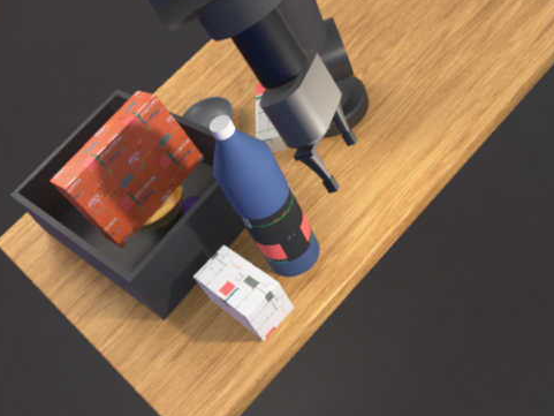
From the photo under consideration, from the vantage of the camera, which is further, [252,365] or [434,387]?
[434,387]

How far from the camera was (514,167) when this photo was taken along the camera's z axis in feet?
7.107

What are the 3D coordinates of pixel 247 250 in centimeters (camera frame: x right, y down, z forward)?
(-5.1, 7.2, 120.5)

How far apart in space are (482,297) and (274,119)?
141.7cm

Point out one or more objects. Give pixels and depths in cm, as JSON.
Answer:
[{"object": "box", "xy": [128, 168], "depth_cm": 119.2}, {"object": "bottle", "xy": [263, 199], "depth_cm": 99.9}]

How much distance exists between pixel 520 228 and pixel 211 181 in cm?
106.4

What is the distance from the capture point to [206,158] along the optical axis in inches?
52.82

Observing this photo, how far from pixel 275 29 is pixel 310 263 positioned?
0.547 m

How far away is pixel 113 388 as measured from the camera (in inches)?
84.87

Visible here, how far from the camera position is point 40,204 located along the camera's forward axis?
137.3cm

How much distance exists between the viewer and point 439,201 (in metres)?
2.182

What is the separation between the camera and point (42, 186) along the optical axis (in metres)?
1.360

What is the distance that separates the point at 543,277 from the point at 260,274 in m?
1.119

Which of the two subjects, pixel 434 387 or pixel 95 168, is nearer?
pixel 95 168

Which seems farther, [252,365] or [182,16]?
[252,365]

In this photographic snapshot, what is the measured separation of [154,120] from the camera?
120.2cm

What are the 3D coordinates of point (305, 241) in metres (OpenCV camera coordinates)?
(0.044, 0.051, 1.102)

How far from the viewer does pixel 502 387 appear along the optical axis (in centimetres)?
177.6
